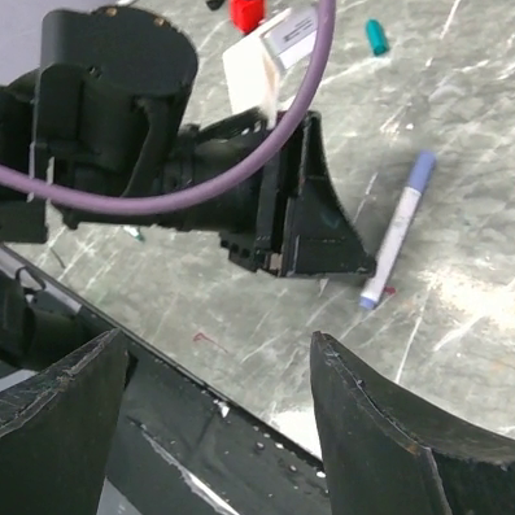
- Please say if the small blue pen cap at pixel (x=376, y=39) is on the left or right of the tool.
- I'm going with right.
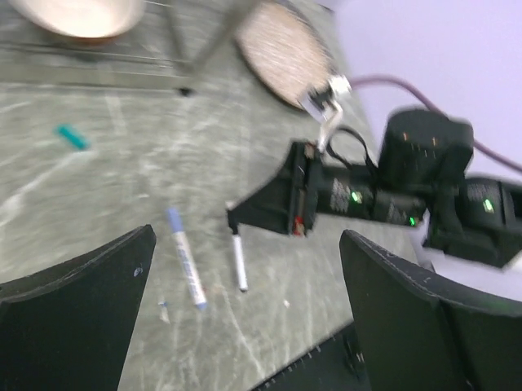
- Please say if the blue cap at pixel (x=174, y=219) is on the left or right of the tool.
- I'm going with left.
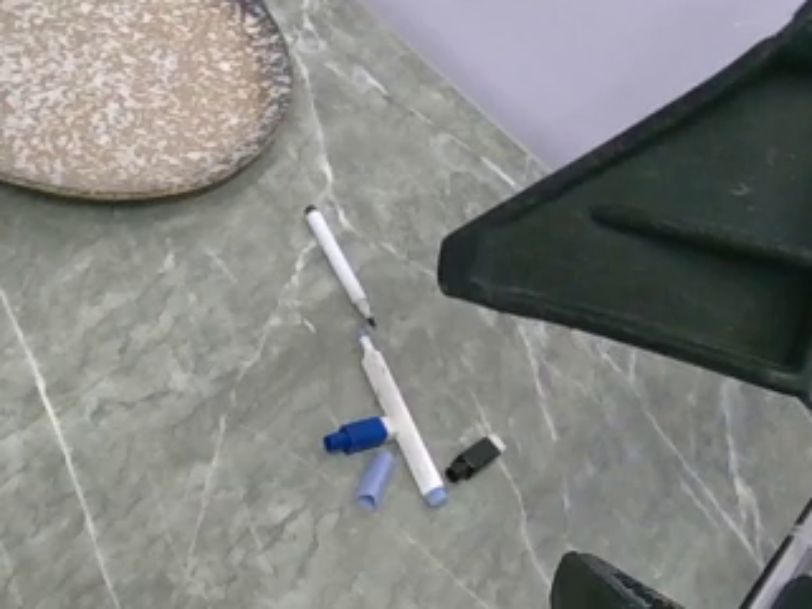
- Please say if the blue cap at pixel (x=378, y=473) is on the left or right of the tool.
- I'm going with right.
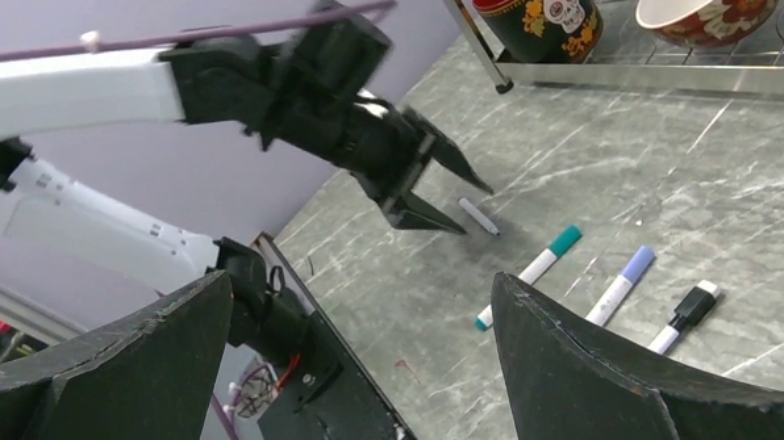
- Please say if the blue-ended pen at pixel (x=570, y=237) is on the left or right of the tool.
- I'm going with right.
